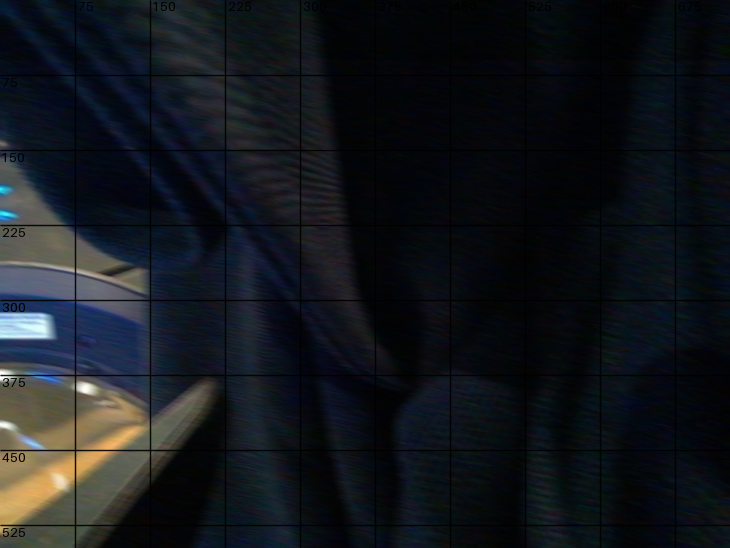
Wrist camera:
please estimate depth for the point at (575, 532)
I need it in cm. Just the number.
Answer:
6.6
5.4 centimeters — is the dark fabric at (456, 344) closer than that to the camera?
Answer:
No.
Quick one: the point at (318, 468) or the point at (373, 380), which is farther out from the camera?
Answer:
point at (318, 468)
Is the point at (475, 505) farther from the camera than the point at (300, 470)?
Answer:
No.
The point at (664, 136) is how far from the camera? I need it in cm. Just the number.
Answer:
5.7
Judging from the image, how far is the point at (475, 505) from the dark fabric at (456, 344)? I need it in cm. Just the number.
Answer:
2.5
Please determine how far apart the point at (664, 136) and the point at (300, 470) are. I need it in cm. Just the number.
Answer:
9.3
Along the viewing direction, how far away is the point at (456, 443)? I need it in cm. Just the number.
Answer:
6.8
